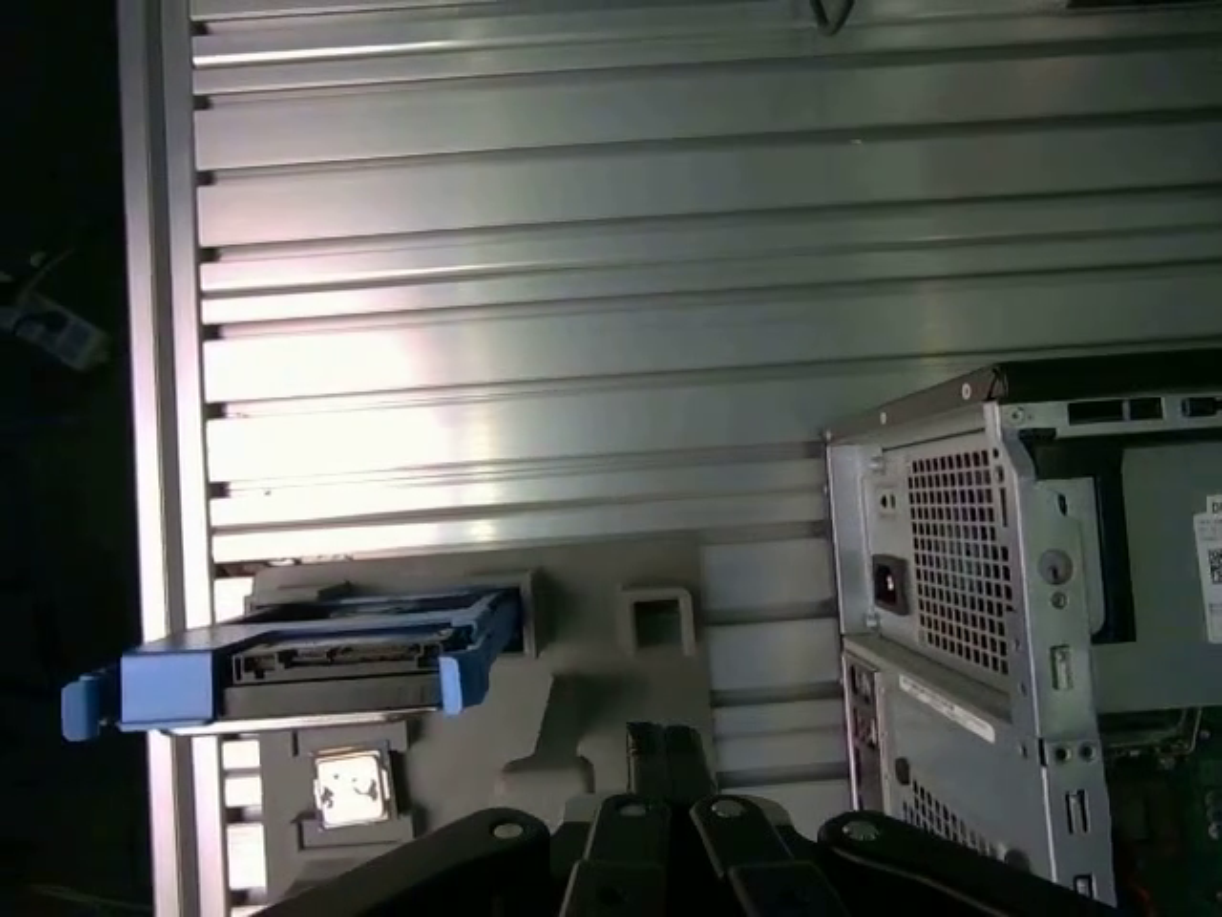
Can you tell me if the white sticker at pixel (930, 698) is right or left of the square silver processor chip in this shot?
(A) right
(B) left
(A) right
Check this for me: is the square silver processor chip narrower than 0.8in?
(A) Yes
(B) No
(B) No
